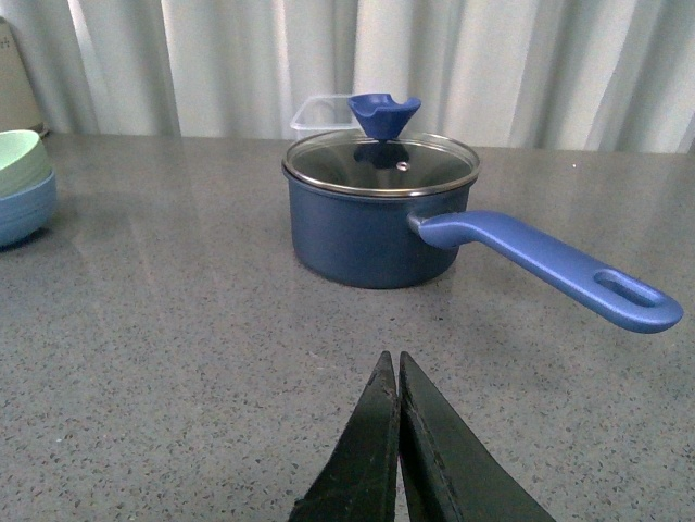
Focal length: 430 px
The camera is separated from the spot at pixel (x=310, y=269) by 0.392 m.
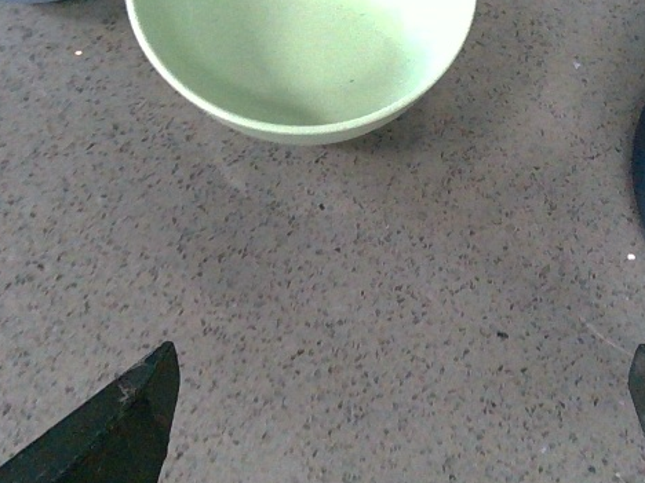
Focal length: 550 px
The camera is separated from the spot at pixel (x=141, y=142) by 0.256 m.
